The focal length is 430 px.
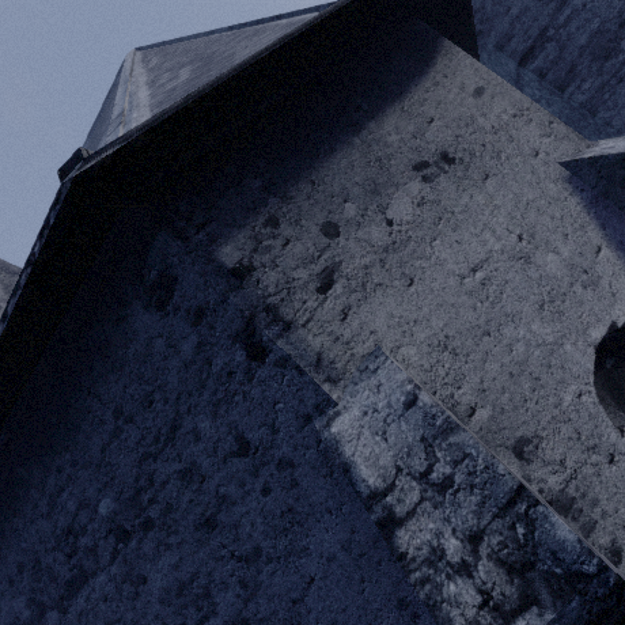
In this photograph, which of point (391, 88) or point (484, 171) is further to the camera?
point (391, 88)

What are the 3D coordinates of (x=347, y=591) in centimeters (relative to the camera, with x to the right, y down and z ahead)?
(25, 194, 312)

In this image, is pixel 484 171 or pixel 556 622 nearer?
pixel 556 622

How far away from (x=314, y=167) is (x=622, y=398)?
2.95 meters

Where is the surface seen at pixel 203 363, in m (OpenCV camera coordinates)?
(-0.81, 0.37, 3.30)

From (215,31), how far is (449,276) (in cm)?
507

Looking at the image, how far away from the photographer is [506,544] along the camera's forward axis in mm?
1838

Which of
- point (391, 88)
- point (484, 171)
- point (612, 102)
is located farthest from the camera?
point (612, 102)

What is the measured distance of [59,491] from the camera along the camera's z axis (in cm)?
420

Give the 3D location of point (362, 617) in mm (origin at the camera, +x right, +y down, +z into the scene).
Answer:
(351, 2106, 3103)

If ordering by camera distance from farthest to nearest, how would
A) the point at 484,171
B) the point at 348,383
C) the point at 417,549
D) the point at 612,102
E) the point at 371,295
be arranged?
the point at 612,102, the point at 484,171, the point at 371,295, the point at 348,383, the point at 417,549

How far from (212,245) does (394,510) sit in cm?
214

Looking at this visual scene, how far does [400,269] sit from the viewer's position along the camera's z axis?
3.25m

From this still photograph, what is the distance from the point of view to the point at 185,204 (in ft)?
11.0

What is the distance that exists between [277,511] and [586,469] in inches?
84.2

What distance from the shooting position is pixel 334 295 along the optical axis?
124 inches

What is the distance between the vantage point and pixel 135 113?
4402mm

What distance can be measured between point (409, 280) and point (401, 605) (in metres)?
2.21

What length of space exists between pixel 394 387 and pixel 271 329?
0.95m

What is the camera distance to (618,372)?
3.22 m

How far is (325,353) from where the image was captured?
9.88 feet

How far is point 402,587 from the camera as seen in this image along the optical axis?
294 centimetres

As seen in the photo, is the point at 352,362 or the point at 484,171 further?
the point at 484,171
